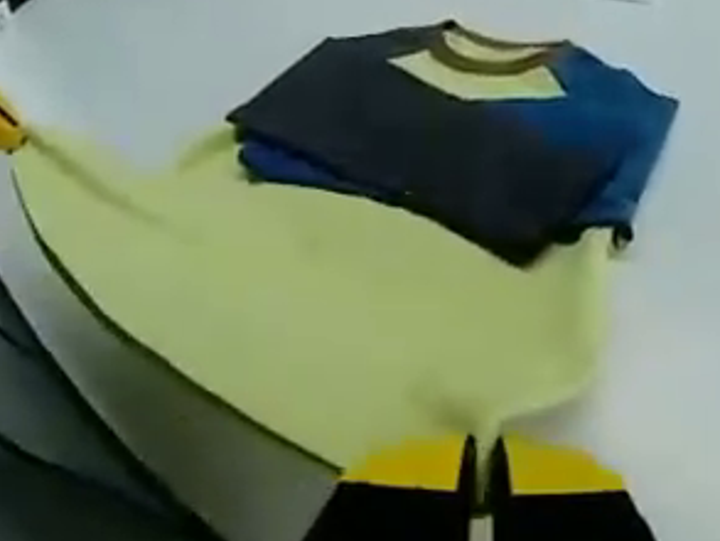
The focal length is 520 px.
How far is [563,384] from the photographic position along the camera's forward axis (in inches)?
8.21

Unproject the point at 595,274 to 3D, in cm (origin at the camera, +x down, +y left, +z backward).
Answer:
(0.4, -12.1, -24.8)

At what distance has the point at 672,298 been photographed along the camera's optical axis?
0.239 meters

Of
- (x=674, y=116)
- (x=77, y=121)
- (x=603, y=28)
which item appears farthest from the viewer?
(x=77, y=121)

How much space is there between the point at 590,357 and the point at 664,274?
0.259 feet

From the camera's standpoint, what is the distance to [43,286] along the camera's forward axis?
0.385m

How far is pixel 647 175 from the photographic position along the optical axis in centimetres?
28.4

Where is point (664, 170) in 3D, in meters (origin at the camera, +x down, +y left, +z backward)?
(-0.061, -0.197, -0.290)

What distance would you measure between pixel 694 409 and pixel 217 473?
9.45 inches

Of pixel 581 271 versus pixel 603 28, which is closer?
pixel 581 271

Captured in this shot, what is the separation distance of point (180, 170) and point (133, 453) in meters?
0.239

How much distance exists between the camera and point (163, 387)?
11.70 inches

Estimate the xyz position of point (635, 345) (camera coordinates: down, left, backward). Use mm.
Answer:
(42, -135, -231)

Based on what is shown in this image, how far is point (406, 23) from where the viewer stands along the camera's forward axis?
1.611 feet

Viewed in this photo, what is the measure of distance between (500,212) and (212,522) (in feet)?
0.777

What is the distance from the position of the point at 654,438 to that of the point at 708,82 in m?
0.301

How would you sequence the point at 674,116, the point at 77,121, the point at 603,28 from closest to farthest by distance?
the point at 674,116 < the point at 603,28 < the point at 77,121

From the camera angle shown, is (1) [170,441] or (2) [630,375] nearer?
(2) [630,375]

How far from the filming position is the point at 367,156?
13.94 inches

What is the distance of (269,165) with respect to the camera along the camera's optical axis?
0.379 meters

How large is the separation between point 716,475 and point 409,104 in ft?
1.079

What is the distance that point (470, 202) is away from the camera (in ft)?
1.002

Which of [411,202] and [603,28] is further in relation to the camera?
[603,28]
